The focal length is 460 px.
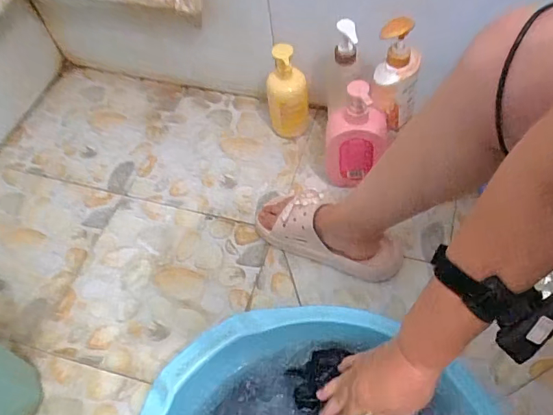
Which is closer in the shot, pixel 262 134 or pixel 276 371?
pixel 276 371

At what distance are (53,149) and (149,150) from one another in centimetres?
20.6

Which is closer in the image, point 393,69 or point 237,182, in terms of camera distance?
point 393,69

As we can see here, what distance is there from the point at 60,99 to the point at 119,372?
64.3 cm

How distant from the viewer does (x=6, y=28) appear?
0.947m

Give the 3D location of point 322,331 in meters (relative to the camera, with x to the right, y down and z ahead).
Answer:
(0.055, 0.148, 0.538)

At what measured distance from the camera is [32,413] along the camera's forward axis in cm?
66.9

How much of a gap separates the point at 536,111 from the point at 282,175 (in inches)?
21.10

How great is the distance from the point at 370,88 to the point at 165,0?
412mm

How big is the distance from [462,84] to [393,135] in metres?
0.304

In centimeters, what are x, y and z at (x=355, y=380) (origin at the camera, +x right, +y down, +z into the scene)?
(7.6, 16.5, 42.8)

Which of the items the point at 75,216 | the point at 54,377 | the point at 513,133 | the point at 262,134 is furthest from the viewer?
the point at 262,134

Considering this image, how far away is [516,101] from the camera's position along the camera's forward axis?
1.321ft

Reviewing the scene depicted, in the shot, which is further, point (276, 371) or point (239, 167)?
point (239, 167)

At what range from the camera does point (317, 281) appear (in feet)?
2.486

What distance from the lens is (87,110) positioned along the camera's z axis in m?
1.019

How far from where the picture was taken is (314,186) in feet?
2.858

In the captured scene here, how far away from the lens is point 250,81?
1010mm

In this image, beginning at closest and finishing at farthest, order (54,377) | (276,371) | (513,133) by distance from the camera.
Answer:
(513,133), (276,371), (54,377)

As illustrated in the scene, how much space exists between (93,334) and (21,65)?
60.3cm

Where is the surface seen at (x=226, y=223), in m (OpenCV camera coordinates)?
(-0.089, 0.029, 0.835)

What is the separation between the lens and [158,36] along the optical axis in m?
0.925

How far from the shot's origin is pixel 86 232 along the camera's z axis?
85.2 centimetres
